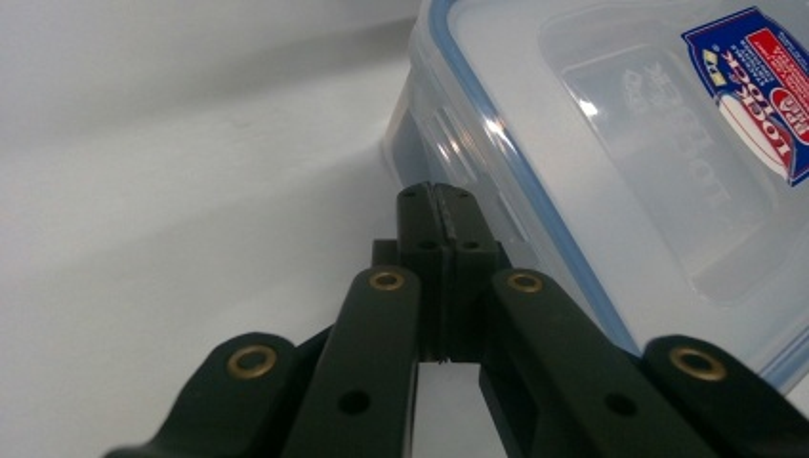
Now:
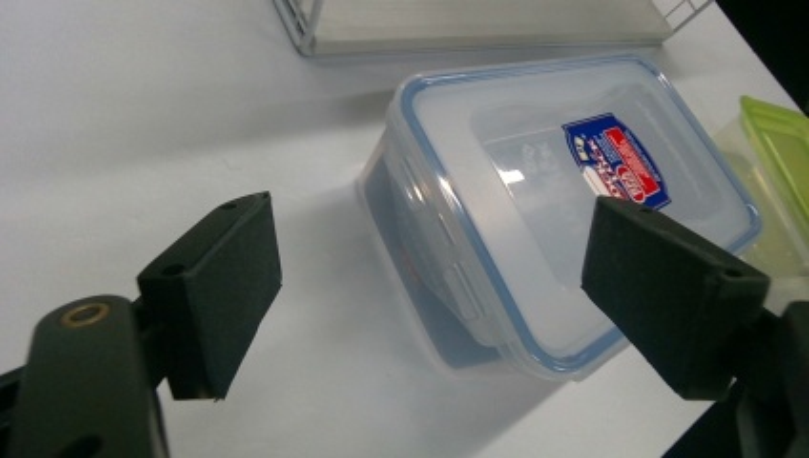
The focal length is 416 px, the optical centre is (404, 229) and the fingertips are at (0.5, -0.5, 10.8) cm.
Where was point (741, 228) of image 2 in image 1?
out of view
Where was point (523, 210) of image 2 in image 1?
[628, 172]
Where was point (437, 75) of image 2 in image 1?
out of view
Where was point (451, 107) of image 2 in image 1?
[508, 21]
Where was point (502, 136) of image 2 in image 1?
[589, 59]
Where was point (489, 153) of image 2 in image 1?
[569, 86]
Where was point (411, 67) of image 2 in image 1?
out of view
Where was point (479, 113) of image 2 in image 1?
[553, 26]
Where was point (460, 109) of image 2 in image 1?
[523, 23]
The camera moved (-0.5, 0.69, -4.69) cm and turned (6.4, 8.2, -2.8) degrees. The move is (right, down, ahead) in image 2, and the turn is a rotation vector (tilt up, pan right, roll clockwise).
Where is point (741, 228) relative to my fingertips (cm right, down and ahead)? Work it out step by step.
Match in image 1: out of view, so can't triangulate
Depth by eye ≈ 20.8 cm
Right of the camera ≈ 17.0 cm
Down from the camera ≈ -0.1 cm
From the fingertips = (right, down, depth) - fingertips = (17.0, -0.1, 20.8) - (0.5, -0.5, 10.8) = (16.5, 0.4, 10.0) cm
Between the fingers? no
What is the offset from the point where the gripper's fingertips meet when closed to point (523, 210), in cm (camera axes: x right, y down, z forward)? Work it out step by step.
Match in image 1: (628, 172)
Lens distortion: small
Corrected for the turn = (628, 172) rotated by (-6.4, -8.2, 2.8) degrees = (556, 230)
Parallax in x = 556 - 523 = 33 px
Pixels from centre = 556 - 404 = 152 px
Depth = (focal length · move right - pixels from centre · move ahead) / parallax = (416 · (-0.5) - 152 · (-4.69)) / 33 = (-208 - (-712.88)) / 33 = 504.88 / 33 = 15.3 cm
Right of the camera = (x - centre x) · depth / focal length = (523 - 404) · 15.3 / 416 = 4.4 cm
Down from the camera = (y - centre y) · depth / focal length = (210 - 229) · 15.3 / 416 = -0.7 cm
From the fingertips = (right, down, depth) - fingertips = (4.4, -0.7, 15.3) - (0.5, -0.5, 10.8) = (3.9, -0.2, 4.5) cm
Between the fingers? no
